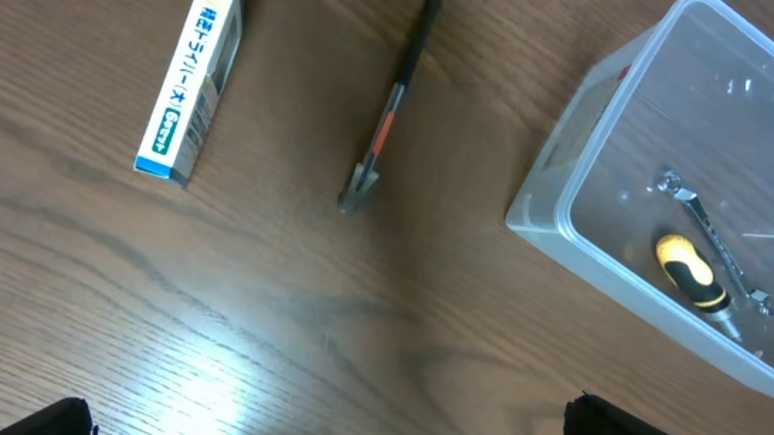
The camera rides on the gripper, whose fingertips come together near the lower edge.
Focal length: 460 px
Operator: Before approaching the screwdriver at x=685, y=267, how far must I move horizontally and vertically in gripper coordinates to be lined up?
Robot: Right: 28.8 cm / down: 10.4 cm.
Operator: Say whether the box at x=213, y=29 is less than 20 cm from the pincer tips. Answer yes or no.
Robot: No.
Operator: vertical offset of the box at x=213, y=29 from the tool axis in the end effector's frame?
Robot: Up: 7.4 cm.
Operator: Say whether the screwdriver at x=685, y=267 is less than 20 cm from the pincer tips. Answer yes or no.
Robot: No.
